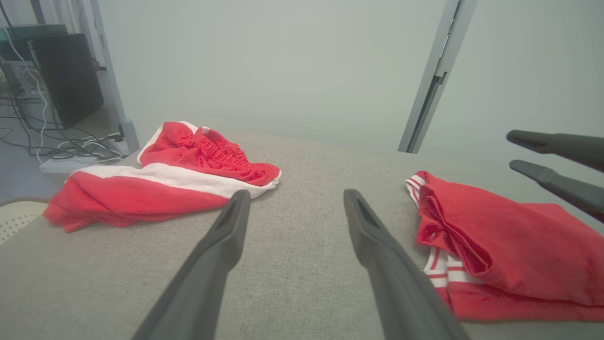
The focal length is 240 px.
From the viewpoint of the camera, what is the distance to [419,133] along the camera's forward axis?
75.9 cm

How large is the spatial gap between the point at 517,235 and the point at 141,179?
1.268 ft

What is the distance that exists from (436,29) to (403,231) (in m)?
0.60

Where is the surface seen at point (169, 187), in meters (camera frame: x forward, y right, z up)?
(0.251, -0.143, -0.019)

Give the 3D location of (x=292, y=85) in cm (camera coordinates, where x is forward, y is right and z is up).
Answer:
(72.0, -2.9, 25.2)

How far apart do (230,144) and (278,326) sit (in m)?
0.27

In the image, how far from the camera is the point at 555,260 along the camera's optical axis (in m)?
0.21

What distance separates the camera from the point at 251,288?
19.3 cm

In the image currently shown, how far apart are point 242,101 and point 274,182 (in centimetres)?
54.3

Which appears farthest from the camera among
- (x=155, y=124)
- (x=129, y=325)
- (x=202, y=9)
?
(x=155, y=124)

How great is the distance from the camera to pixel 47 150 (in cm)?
108.7

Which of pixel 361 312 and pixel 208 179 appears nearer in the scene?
pixel 361 312

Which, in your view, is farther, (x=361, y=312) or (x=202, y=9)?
(x=202, y=9)

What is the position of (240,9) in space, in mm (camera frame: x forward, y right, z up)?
(638, -164, 429)

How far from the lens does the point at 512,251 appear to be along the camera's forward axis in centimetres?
20.6

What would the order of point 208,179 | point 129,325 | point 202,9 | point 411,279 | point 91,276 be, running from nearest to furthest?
point 411,279, point 129,325, point 91,276, point 208,179, point 202,9

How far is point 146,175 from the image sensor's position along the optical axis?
0.26m

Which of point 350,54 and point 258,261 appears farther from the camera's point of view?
point 350,54

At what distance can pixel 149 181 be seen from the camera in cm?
25.2

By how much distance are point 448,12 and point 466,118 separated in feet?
0.98

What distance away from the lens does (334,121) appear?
75.9 centimetres

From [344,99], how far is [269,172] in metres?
0.51

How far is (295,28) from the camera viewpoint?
2.120 ft
